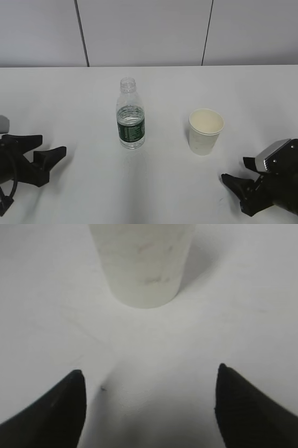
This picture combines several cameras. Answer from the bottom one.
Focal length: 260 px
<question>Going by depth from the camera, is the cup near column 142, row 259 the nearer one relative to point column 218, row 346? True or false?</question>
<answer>true</answer>
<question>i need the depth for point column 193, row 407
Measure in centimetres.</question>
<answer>14.6 centimetres or so.</answer>
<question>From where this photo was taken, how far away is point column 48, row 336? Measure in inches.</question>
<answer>That's 6.8 inches.</answer>
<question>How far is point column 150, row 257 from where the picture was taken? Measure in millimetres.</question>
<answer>Looks like 139 millimetres.</answer>
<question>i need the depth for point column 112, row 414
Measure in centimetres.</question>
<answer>The depth is 14.3 centimetres.</answer>
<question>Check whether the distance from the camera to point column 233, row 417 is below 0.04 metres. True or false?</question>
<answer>false</answer>
